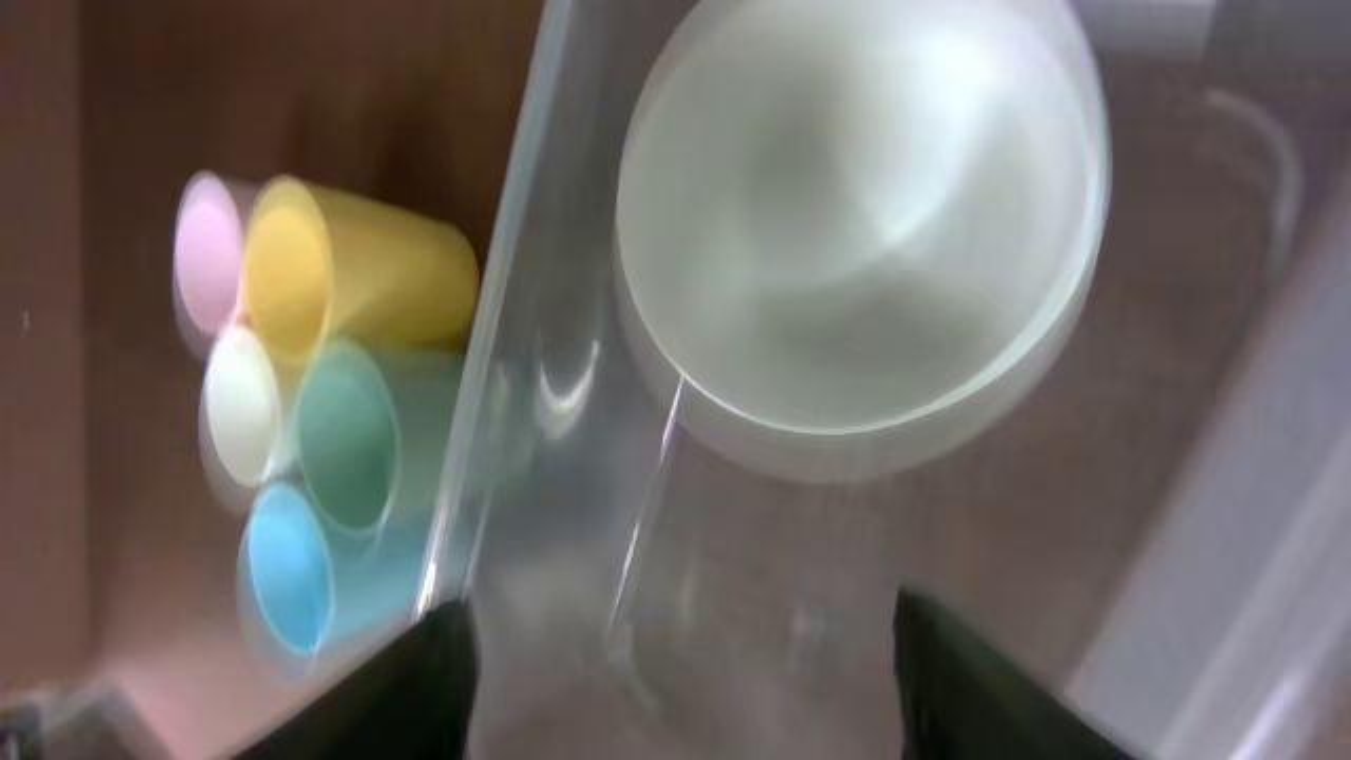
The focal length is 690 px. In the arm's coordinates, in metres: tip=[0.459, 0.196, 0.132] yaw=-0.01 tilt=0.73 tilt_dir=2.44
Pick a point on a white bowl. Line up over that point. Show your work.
White bowl: at (860, 212)
Spot straight below the gripper: (931, 494)
Gap right in the picture: about -0.023 m
Gap up in the picture: about 0.091 m
Picture right, in the arm's axes = (cos(yaw), sin(yaw)) = (cos(-0.01), sin(-0.01)) = (1.000, -0.010)
Picture up, in the arm's axes = (-sin(yaw), cos(yaw)) = (0.010, 1.000)
Move = gap right * picture right + gap up * picture up = -0.023 * (1.000, -0.010) + 0.091 * (0.010, 1.000) = (-0.022, 0.091) m
Goal = tip + move = (0.459, 0.196) + (-0.022, 0.091) = (0.437, 0.287) m
Length of the move = sqrt((-0.022)^2 + 0.091^2) = 0.094 m
Lined up before the move (within 0.02 m)? 0.094 >= 0.02, so no
